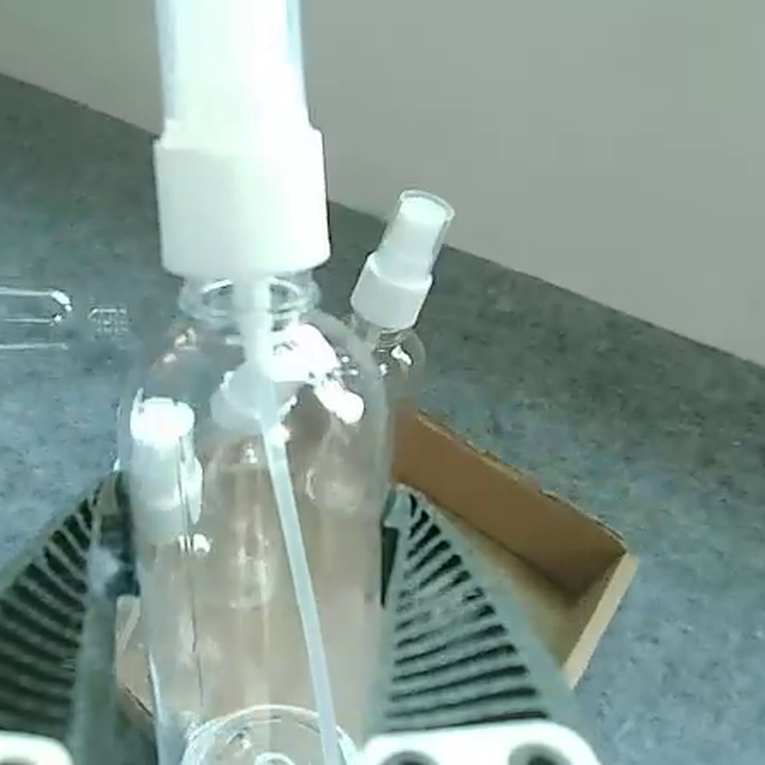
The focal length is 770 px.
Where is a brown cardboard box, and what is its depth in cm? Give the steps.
Pixel: (568, 568)
Endpoints: (435, 421), (606, 623)
Apparent size = √((606 − 435)² + (623 − 421)²) = 265 px
Real size ≈ 9.6 cm
Depth = focal length × real size / apparent size = 770 × 9.6 / 265 = 27.9 cm
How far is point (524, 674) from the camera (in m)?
0.085
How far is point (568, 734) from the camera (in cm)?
7.5
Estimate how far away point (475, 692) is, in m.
0.084
